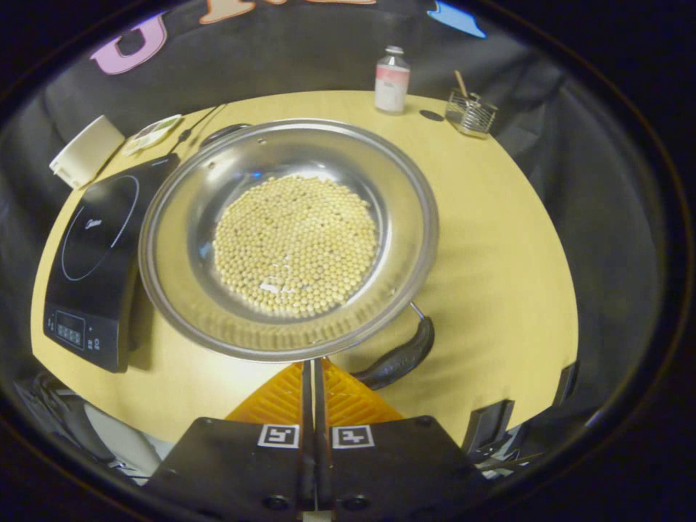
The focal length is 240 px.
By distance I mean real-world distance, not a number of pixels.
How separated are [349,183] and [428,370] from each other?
0.823 ft

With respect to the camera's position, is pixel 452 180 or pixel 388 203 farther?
pixel 452 180

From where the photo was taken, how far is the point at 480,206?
0.948 feet

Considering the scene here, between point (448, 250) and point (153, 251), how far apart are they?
0.32 metres

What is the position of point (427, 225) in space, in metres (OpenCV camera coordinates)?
(0.066, -0.033, 0.183)

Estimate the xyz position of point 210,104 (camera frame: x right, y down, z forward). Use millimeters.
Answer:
(-340, -487, 402)

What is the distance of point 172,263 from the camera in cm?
18.5

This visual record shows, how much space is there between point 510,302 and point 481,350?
77mm

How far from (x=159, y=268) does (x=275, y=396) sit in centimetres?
17.9

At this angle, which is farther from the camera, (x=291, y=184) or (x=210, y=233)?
(x=291, y=184)

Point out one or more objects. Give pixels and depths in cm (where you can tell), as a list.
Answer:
- small bottle [392, 79]
- yellow table [503, 239]: 26.7 cm
- black induction cooktop [97, 253]
- steel pot [407, 217]: 21.6 cm
- wire holder [470, 112]

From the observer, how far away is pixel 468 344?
0.679 ft

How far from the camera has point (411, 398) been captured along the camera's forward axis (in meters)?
0.18

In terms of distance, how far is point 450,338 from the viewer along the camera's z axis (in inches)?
8.24

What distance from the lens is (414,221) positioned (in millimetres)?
205

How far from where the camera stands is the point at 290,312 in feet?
0.68

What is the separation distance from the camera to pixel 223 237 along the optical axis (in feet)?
0.78

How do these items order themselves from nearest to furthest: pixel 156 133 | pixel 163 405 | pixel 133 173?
pixel 163 405, pixel 133 173, pixel 156 133
